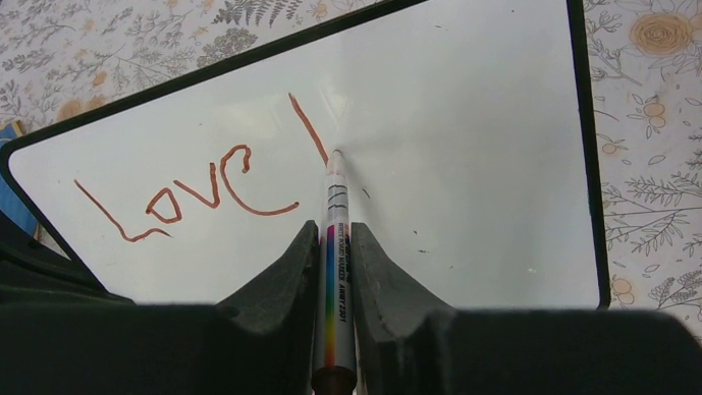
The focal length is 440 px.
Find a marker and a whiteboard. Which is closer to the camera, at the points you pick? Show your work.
Marker: at (333, 377), depth ≈ 8.9 cm
Whiteboard: at (432, 85), depth ≈ 19.4 cm
Depths: 8.9 < 19.4
Closer to the camera: marker
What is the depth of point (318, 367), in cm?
9.1
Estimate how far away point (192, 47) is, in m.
0.503
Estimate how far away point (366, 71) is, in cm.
19.5
